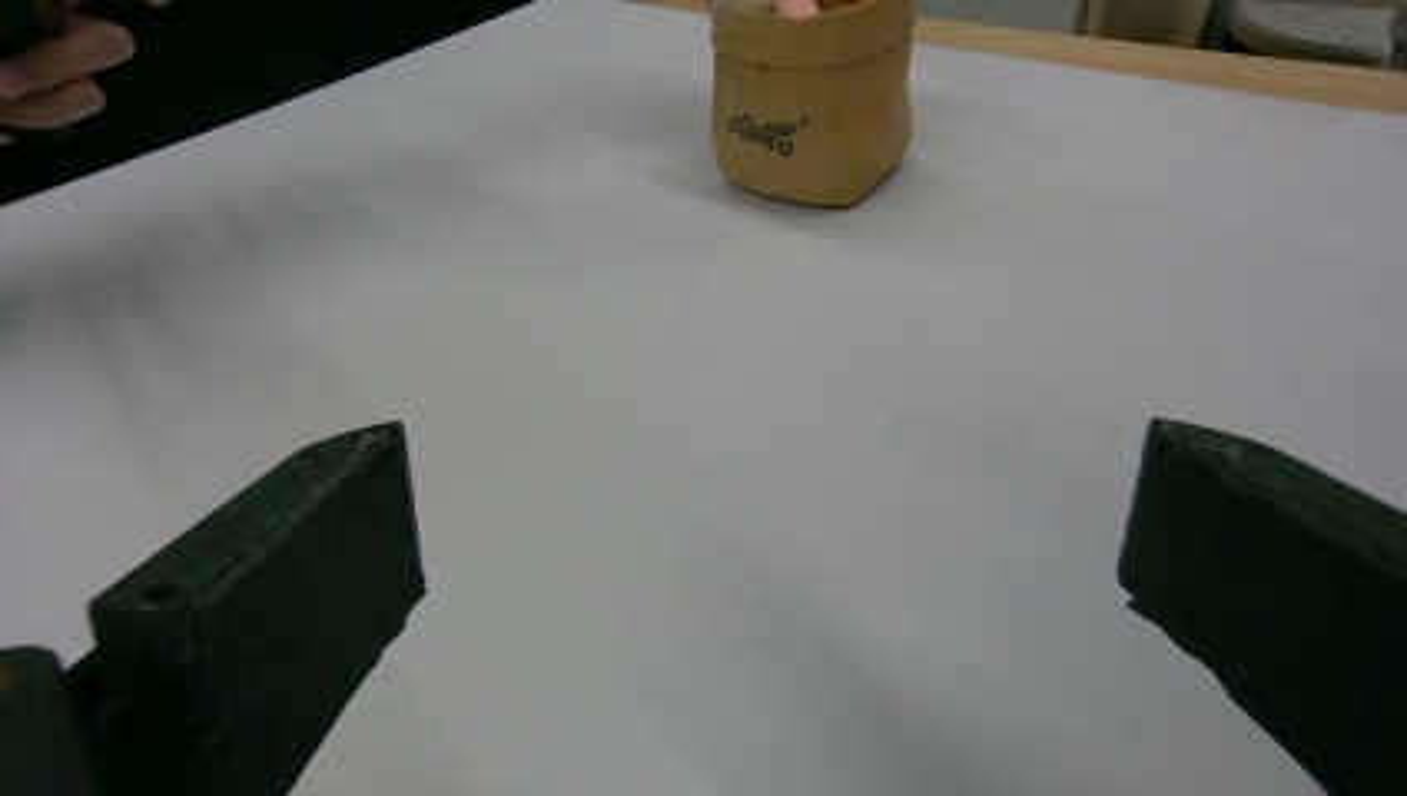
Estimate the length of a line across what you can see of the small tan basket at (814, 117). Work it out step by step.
Physical size: about 7.7 cm
Edges: (715, 102), (907, 102)
Apparent size = 907 - 715 = 192 px
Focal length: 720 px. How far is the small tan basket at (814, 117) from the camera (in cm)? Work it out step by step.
Distance from the camera = focal length * physical size / apparent size = 720 * 7.7 / 192 = 28.9 cm
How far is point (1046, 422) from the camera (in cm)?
19.8
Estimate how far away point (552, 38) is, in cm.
54.1
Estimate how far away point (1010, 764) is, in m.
0.138
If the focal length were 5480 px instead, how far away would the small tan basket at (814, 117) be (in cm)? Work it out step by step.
Distance from the camera = focal length * physical size / apparent size = 5480 * 7.7 / 192 = 219.8 cm
